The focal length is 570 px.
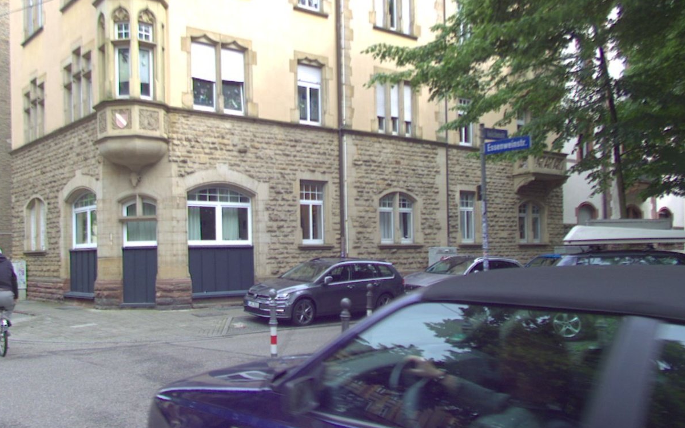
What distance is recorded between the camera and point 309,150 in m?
18.1

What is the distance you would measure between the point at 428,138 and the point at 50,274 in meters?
14.0

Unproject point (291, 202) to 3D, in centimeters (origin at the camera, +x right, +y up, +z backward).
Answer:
(-158, 33, -1755)

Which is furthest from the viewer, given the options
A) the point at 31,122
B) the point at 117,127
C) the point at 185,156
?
the point at 31,122

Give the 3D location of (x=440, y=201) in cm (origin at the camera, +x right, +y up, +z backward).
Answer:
(360, 43, -2174)

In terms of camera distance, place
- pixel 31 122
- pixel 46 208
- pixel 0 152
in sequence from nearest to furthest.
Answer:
pixel 46 208 → pixel 31 122 → pixel 0 152

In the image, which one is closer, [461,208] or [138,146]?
[138,146]

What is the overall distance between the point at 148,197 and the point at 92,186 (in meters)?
1.82

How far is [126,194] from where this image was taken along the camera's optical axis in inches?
594

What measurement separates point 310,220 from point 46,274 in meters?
8.87

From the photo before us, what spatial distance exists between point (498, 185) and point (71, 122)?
16353 mm

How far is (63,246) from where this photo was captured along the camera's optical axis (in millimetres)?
16869

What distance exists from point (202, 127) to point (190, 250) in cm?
337

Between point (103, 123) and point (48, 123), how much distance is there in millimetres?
4859

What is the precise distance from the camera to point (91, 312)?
14444mm

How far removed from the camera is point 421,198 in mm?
21100

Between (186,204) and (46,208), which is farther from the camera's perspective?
(46,208)

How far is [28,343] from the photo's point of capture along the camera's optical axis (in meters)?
10.1

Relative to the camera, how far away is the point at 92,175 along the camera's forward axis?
1546 cm

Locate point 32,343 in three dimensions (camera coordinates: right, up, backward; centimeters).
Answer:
(-589, -238, -1019)

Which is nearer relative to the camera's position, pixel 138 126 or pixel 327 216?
pixel 138 126

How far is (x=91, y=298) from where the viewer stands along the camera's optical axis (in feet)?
50.6

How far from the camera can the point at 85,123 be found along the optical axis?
1587 centimetres
